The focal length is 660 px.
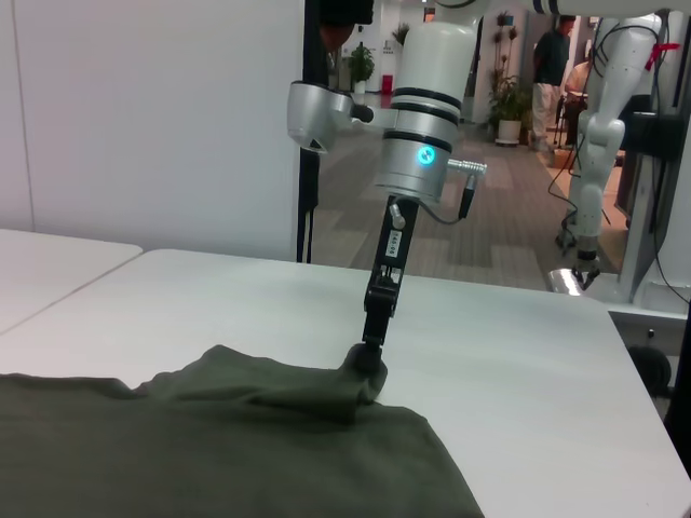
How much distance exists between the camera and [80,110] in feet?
2.947

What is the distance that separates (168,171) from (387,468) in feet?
1.950

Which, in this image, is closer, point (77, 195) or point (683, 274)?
point (77, 195)

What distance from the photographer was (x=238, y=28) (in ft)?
2.729

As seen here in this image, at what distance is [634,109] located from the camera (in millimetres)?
2033

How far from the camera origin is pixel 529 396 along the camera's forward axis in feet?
1.837

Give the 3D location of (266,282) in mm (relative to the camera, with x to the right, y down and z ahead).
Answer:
(-89, 23, 801)

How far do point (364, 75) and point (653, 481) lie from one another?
20.815ft

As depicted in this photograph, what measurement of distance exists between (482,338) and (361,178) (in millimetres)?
4250

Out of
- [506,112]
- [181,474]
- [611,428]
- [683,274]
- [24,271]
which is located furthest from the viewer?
[506,112]

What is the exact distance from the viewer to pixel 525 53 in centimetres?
660.9

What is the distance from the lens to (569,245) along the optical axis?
229.9 centimetres

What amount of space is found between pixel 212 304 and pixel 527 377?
1.110 ft

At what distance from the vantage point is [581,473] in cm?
45.9

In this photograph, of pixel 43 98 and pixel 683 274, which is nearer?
pixel 43 98

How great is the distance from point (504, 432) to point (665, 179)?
5.802 feet

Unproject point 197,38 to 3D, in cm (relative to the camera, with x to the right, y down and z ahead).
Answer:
(-18.0, -28.8, 84.3)

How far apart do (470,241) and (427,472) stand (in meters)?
2.986

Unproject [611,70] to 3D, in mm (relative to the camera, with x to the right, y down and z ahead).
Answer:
(773, -549, 1882)

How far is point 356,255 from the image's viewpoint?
3.112 m

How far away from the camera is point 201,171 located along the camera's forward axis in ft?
2.951

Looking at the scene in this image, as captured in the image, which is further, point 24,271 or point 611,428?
point 24,271

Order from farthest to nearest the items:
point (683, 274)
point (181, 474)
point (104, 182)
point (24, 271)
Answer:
point (683, 274)
point (104, 182)
point (24, 271)
point (181, 474)
